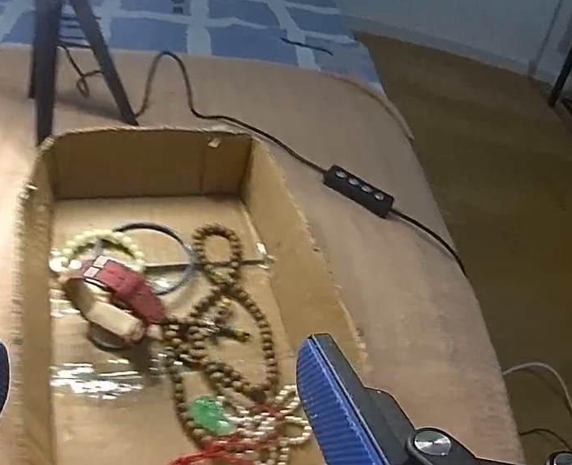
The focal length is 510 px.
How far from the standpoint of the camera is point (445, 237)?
478mm

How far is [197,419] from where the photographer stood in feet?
0.890

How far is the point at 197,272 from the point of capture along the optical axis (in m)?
0.355

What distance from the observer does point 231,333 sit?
32.6cm

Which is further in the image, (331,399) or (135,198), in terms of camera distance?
(135,198)

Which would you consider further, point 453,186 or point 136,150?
point 453,186

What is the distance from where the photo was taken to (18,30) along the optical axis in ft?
1.956

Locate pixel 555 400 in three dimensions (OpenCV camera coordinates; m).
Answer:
(0.497, 0.290, 0.784)

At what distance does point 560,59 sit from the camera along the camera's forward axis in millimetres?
1869

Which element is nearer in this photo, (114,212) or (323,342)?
(323,342)

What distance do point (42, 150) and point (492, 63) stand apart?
6.407 feet

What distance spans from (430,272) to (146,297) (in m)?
0.254

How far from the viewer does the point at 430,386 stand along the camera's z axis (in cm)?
34.5

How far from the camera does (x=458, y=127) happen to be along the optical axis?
1.387m

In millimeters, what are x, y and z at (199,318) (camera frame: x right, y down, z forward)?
(-55, 57, 326)

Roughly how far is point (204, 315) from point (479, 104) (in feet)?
4.831

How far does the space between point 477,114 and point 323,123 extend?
3.660 ft

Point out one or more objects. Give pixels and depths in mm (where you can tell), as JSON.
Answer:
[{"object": "cream bead bracelet", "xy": [81, 246]}, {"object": "red watch", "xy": [118, 292], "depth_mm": 262}, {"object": "green pendant", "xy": [211, 416], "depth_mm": 273}, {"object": "ring light tripod", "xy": [52, 56]}, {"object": "dark bangle", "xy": [172, 255]}]
